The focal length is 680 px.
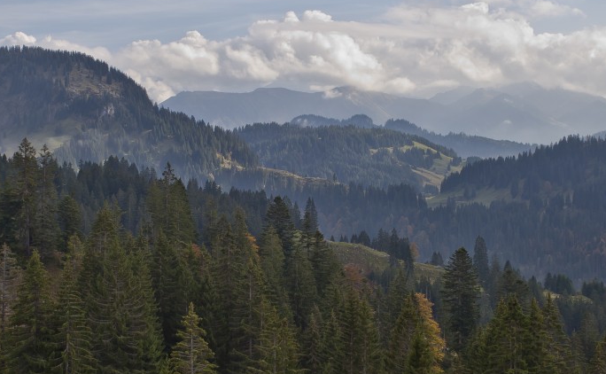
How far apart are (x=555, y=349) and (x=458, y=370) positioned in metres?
8.77

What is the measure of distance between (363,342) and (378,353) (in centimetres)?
160

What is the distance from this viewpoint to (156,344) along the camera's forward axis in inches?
2558

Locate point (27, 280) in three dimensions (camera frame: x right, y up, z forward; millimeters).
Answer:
(-20670, -7084, 51680)

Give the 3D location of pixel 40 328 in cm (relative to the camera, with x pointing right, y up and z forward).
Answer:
(-1961, -1061, 5127)

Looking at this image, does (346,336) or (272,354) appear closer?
(272,354)

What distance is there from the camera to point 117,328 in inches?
2439

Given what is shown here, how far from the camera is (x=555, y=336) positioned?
2369 inches

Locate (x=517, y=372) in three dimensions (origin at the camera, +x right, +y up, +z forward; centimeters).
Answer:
(1502, -1300, 4721)

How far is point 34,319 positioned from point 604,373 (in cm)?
4863

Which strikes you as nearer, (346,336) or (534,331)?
(534,331)

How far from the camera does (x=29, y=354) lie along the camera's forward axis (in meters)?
51.0

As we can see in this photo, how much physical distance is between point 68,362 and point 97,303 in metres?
14.6

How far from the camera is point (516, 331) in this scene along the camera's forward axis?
47740 mm

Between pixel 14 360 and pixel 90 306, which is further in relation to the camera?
pixel 90 306

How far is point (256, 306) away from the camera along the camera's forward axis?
7183cm

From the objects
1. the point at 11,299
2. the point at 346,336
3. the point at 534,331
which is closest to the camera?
the point at 534,331

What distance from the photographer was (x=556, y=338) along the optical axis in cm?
6160

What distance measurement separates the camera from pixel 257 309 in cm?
6845

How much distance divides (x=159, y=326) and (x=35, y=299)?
67.8 feet

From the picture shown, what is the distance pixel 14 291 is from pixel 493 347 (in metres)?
52.4

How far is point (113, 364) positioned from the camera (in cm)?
6212

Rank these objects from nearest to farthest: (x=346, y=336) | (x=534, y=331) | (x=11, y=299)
(x=534, y=331) → (x=346, y=336) → (x=11, y=299)
